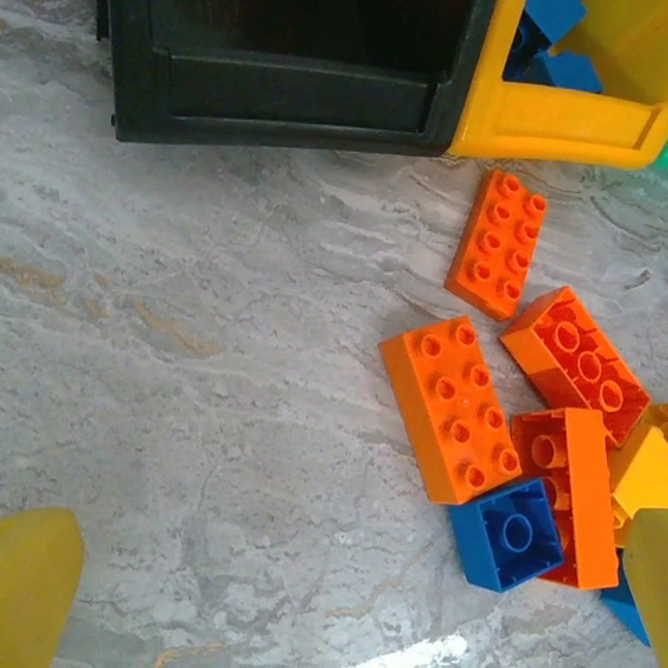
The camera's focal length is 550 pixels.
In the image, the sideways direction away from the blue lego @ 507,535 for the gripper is left.
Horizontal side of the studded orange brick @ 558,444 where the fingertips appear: left
